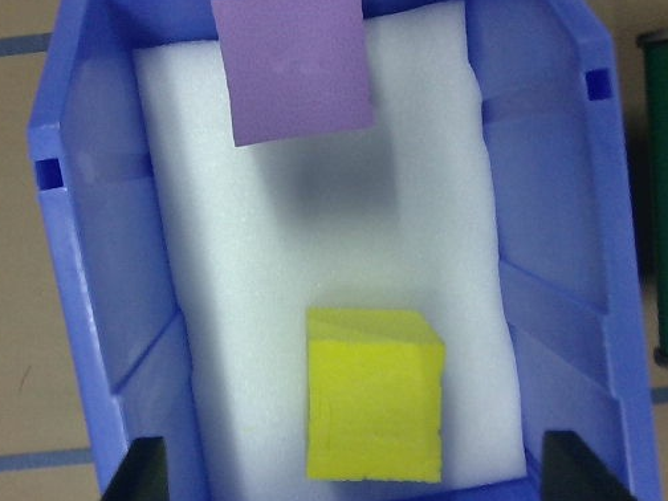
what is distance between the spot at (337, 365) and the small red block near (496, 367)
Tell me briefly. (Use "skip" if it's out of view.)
skip
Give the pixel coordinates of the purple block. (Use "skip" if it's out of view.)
(292, 58)
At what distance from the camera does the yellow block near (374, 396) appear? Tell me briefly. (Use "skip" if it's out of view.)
10.6 in from the camera.
